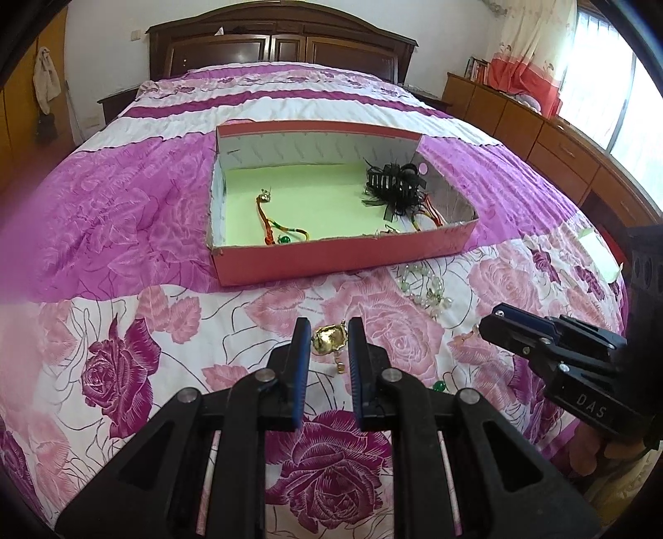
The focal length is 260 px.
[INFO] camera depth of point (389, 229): 28 cm.
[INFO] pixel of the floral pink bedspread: (124, 232)
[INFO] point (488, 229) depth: 32 cm.
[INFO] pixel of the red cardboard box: (332, 259)
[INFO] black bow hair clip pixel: (392, 185)
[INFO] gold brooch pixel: (330, 338)
